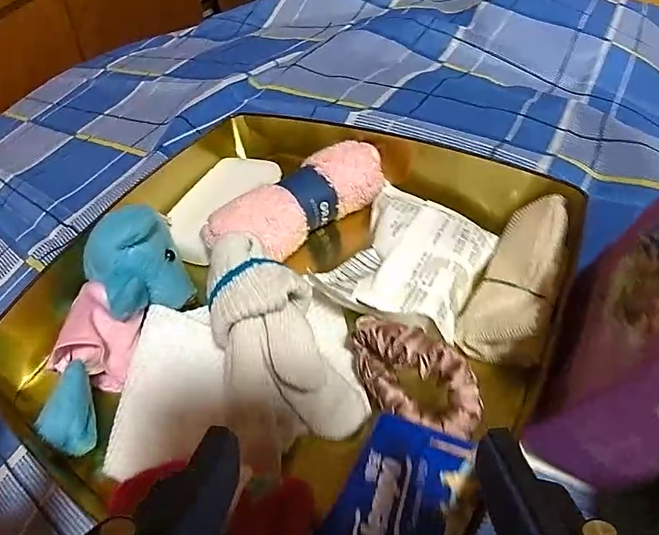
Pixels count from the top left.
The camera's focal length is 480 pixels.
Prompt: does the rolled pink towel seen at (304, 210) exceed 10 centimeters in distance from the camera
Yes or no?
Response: yes

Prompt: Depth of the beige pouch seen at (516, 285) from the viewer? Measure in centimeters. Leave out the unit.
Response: 24.7

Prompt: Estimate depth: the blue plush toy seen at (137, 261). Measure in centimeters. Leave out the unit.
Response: 25.5

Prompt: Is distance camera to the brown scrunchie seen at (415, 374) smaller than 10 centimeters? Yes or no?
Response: no

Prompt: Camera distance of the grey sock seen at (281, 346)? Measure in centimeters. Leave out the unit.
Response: 22.3

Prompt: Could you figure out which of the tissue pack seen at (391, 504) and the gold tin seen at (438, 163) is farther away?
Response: gold tin

